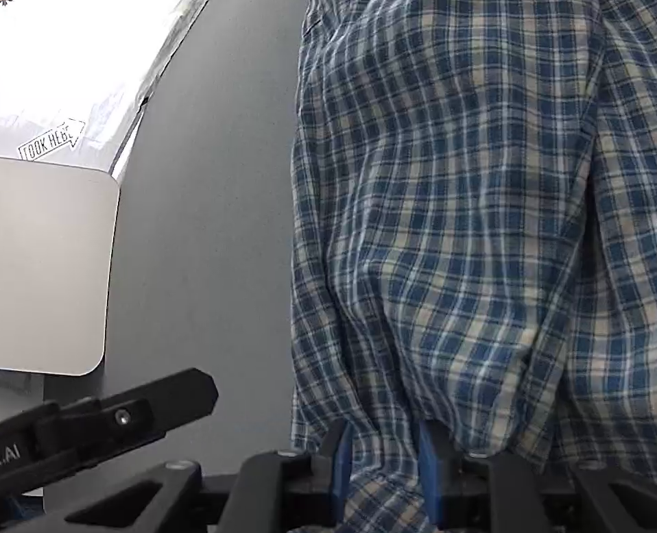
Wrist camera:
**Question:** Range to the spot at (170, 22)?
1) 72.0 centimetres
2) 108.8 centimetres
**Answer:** 1

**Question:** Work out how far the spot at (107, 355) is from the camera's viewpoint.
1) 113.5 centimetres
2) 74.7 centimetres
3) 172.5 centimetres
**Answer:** 2

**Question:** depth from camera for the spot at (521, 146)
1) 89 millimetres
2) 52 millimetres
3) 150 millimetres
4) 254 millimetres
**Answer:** 3

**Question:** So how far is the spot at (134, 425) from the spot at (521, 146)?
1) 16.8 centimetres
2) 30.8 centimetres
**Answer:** 1

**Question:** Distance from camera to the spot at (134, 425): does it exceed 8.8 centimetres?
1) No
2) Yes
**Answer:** 2

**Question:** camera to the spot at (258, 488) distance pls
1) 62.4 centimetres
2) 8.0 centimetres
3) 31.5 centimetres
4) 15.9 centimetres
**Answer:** 2

